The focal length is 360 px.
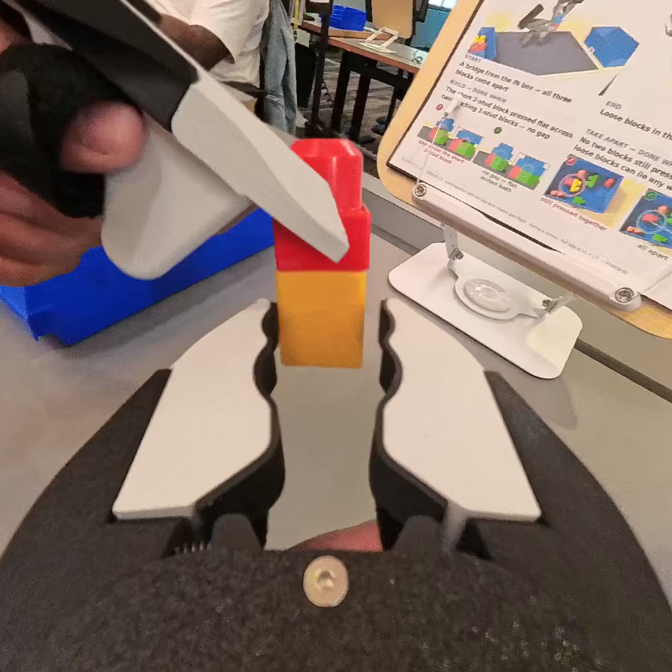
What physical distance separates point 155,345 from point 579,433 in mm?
407

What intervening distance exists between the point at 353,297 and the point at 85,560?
9.4cm

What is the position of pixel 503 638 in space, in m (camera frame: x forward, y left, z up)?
(0.045, -0.020, -0.037)

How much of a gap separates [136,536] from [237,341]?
5.3 centimetres

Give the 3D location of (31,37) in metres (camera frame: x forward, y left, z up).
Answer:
(0.112, 0.096, 0.095)

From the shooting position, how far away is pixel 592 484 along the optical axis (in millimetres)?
67

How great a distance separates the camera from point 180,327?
34.8 centimetres

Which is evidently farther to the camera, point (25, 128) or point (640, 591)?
point (25, 128)

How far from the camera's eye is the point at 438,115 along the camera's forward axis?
35.5cm

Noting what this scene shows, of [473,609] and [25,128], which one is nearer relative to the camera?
[473,609]

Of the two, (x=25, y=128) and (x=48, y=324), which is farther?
(x=48, y=324)

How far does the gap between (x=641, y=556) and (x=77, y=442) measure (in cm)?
30.8

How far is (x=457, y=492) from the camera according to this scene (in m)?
0.065

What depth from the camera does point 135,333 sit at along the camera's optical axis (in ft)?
1.094

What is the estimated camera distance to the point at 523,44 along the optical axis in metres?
0.319

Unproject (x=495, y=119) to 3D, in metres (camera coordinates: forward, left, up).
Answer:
(0.331, -0.146, 0.198)

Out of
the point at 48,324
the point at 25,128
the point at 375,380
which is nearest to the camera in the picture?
the point at 25,128

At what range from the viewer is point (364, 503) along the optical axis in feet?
0.874

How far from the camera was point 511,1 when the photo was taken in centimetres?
32.1

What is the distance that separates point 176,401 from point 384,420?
4.7 centimetres

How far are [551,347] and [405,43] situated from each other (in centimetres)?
323.3

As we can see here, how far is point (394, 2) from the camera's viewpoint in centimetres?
217.2

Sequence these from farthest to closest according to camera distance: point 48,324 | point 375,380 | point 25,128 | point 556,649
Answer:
point 375,380 → point 48,324 → point 25,128 → point 556,649
